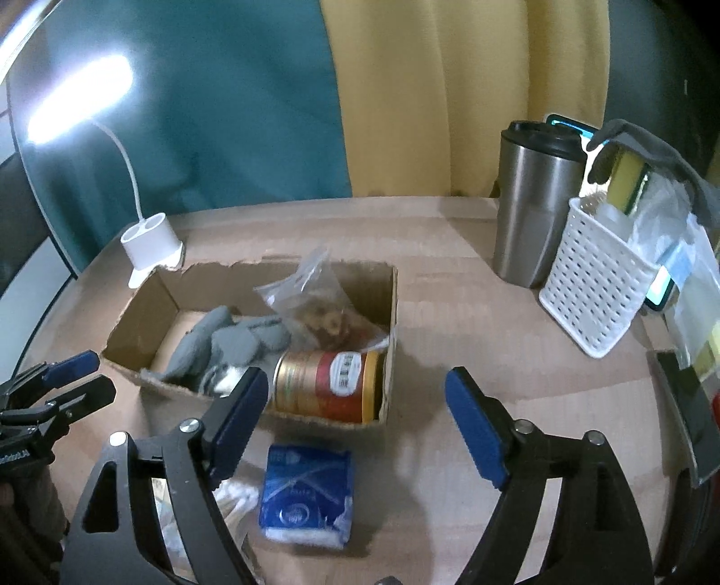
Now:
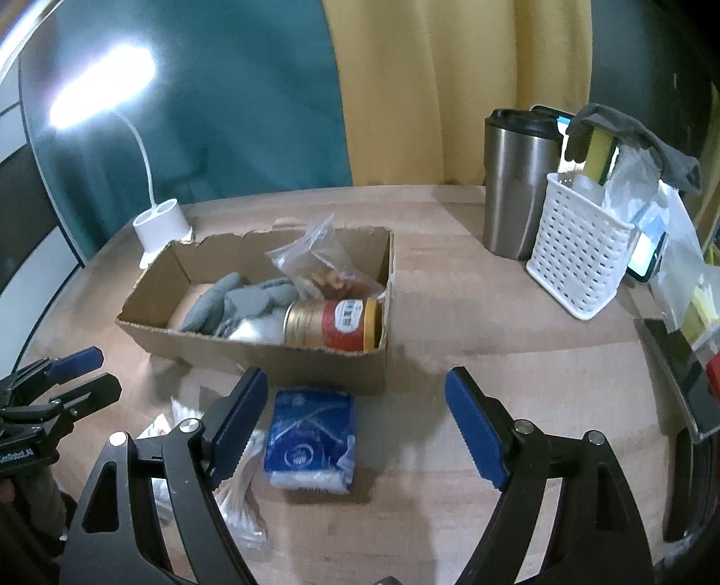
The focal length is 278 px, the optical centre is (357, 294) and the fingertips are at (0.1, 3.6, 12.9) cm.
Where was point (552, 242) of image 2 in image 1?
[570, 275]
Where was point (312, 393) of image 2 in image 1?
[306, 450]
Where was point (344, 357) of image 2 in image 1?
[339, 429]
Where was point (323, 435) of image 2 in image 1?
[319, 495]
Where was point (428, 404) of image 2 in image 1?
[430, 459]
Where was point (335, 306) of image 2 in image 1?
[330, 362]
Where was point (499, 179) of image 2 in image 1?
[514, 202]
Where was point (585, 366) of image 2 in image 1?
[595, 410]
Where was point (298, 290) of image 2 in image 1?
[290, 332]
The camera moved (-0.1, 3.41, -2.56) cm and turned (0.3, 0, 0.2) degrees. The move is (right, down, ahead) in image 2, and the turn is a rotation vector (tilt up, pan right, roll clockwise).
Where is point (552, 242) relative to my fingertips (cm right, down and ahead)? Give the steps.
In image 1: (570, 275)
Lens distortion: too large to triangulate
Depth ≈ 22.0 cm
Right of the camera ≈ 19.2 cm
Down from the camera ≈ -5.1 cm
Offset = (right, down, depth) − fingertips = (19.2, -5.1, 22.0) − (0.1, 3.6, 12.9) = (19.1, -8.7, 9.1) cm
If I closed now, would that point be between the fingertips? no
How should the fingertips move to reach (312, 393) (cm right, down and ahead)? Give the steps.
In image 1: (306, 450)
Lens distortion: too large to triangulate
Depth ≈ 18.6 cm
Right of the camera ≈ -3.2 cm
Down from the camera ≈ 6.9 cm
Offset = (right, down, depth) − fingertips = (-3.2, 6.9, 18.6) − (0.1, 3.6, 12.9) = (-3.3, 3.3, 5.7) cm
If I closed now, would that point be between the fingertips? no
